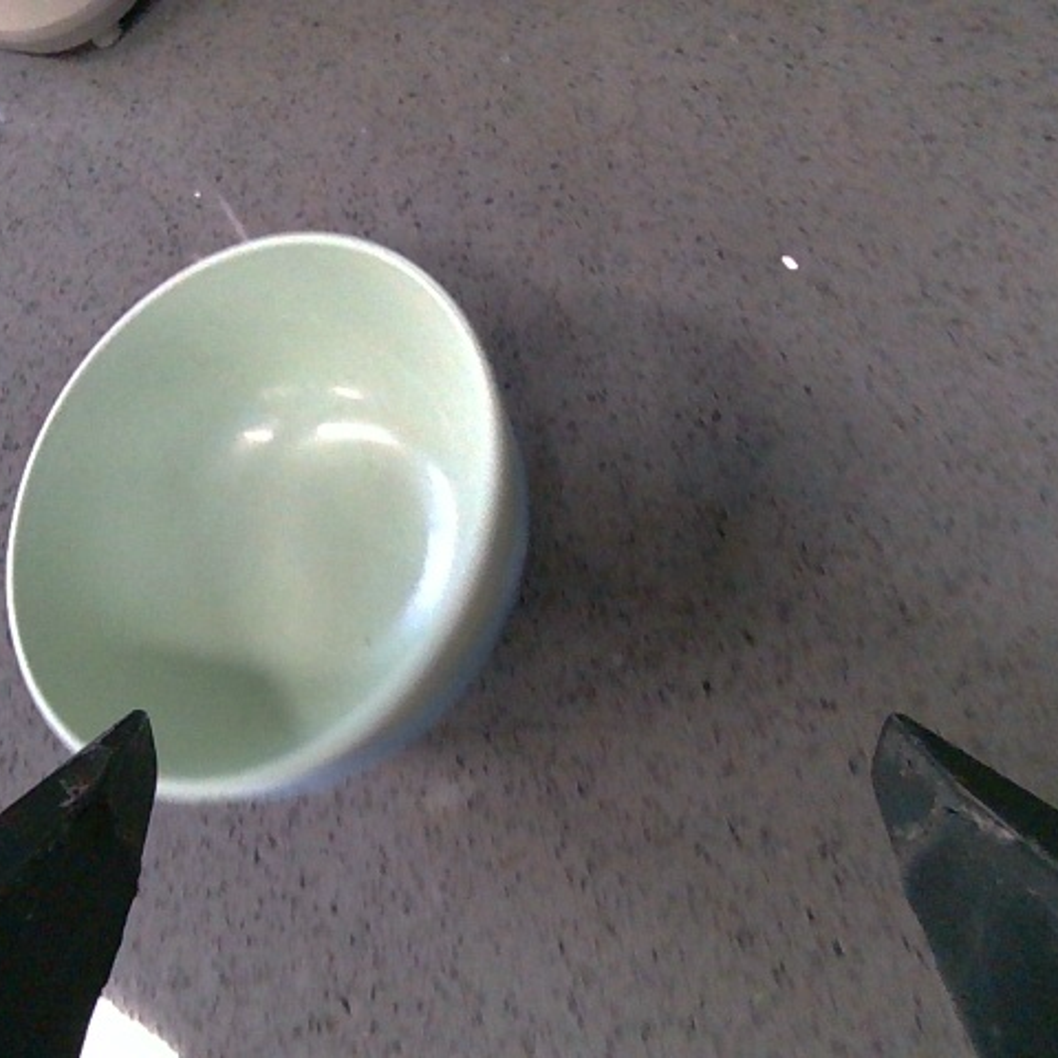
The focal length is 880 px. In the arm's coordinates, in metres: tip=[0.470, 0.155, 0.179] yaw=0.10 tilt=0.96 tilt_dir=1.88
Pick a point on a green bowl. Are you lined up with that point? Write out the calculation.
Green bowl: at (247, 508)
Going straight down, the gripper lands at: (607, 839)
Error right in the image ≈ -0.103 m
Error up in the image ≈ 0.099 m
Image right, in the arm's axes = (cos(yaw), sin(yaw)) = (cos(0.10), sin(0.10)) = (0.995, 0.100)
Image up, in the arm's axes = (-sin(yaw), cos(yaw)) = (-0.100, 0.995)
Move = error right × image right + error up × image up = -0.103 × (0.995, 0.100) + 0.099 × (-0.100, 0.995) = (-0.112, 0.088) m
New position = tip + move = (0.470, 0.155) + (-0.112, 0.088) = (0.358, 0.243) m
Length of the move = √((-0.112)² + 0.088²) = 0.142 m
Lined up (within 0.02 m)? 0.142 ≥ 0.02, so no
